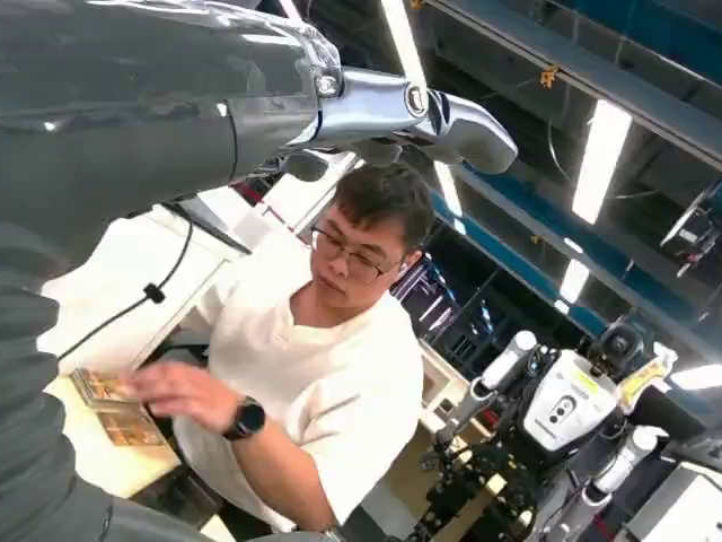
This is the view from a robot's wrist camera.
the cards at column 115, row 403 depth (from camera) ... 0.624 m
